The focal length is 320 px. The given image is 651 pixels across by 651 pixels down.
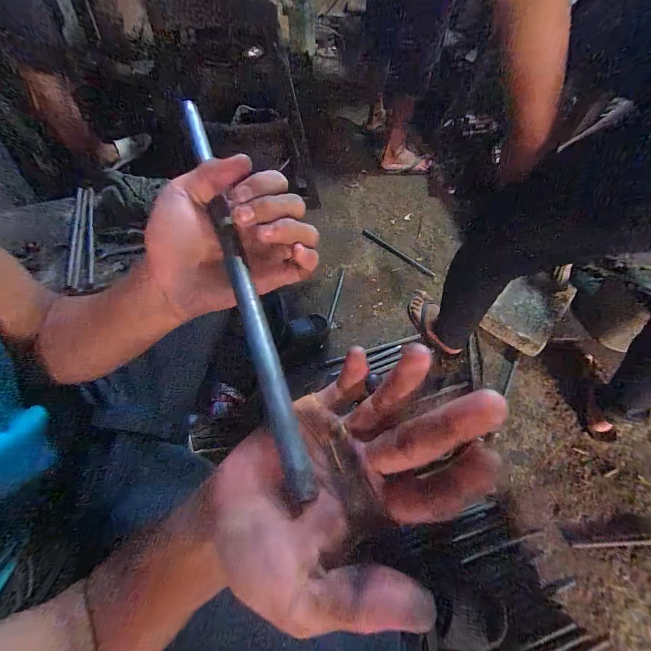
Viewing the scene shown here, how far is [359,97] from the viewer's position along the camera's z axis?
1.59 m

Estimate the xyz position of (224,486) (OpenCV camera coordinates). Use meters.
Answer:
(-0.058, 0.092, 0.181)

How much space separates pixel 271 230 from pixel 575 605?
102.7 cm

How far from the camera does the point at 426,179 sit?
1512mm

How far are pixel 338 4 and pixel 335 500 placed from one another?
2.88 metres

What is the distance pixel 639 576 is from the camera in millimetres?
793

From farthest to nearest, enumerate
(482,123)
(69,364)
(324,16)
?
(324,16) → (482,123) → (69,364)

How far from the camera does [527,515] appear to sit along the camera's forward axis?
2.676 ft

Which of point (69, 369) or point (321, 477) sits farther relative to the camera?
point (69, 369)

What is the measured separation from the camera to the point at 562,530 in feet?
2.68

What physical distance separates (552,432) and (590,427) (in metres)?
0.10

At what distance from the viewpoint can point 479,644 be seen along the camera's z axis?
613mm

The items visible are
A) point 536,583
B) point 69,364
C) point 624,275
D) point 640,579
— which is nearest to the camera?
point 69,364

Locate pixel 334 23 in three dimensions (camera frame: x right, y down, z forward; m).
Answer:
(0.060, -1.976, 2.073)

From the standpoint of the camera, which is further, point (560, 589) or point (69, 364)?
point (560, 589)

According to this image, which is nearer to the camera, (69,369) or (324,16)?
(69,369)

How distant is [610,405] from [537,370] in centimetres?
19.7

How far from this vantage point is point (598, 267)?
3.386 feet

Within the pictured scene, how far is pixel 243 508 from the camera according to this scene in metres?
0.17

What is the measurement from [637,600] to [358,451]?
1124 millimetres

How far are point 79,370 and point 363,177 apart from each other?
1355mm

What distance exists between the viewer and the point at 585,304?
107.5 centimetres

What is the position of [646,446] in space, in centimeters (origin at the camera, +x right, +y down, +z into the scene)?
(94.0, 35.4, 92.9)
